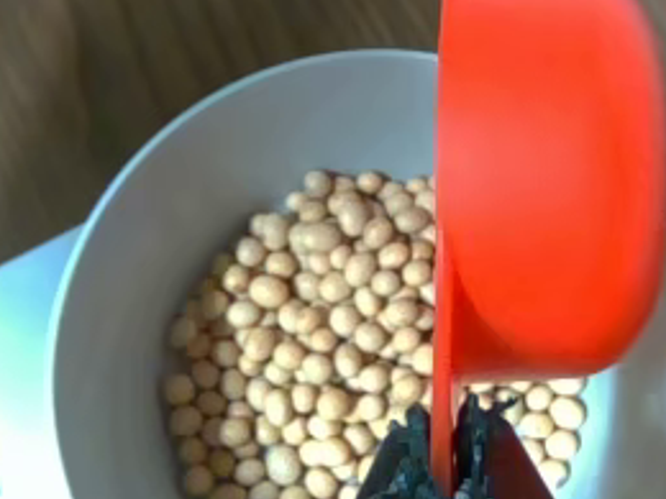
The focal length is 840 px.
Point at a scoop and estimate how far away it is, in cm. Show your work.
Position in the image: (554, 177)
Edges: (440, 224), (665, 229)
Apparent size = √((665 − 440)² + (229 − 224)²) = 225 px
Physical size ≈ 2.7 cm
Distance from the camera = focal length × physical size / apparent size = 840 × 2.7 / 225 = 10.1 cm
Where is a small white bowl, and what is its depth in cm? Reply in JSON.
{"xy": [334, 111], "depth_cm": 17.7}
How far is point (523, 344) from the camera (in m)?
0.097
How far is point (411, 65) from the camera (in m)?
0.168
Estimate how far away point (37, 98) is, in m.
0.248
